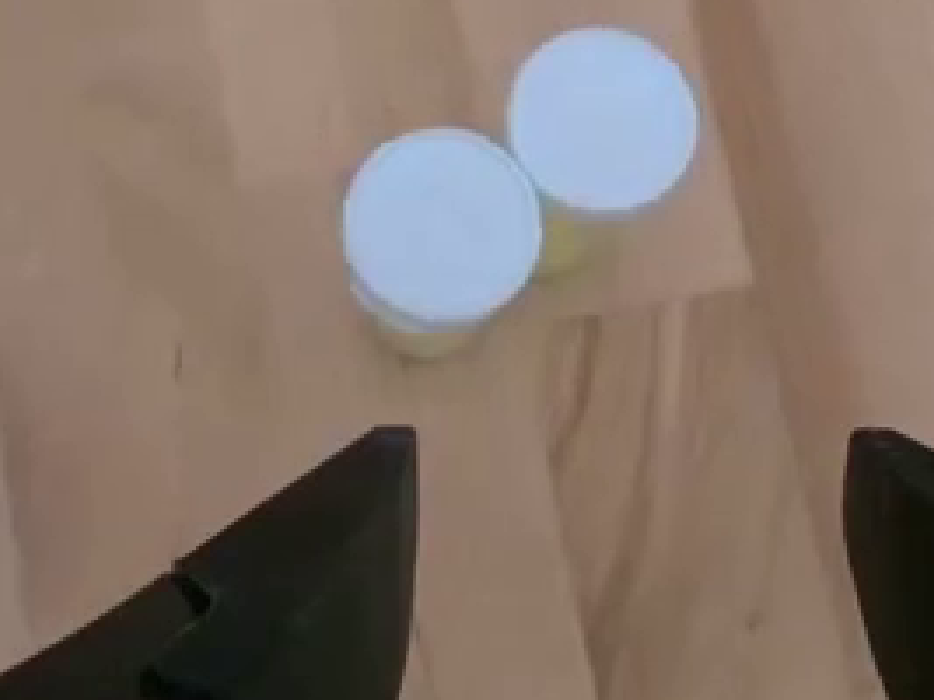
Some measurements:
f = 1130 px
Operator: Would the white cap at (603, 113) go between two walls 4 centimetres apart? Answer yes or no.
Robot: yes
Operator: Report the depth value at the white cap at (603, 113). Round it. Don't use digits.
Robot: sixteen centimetres
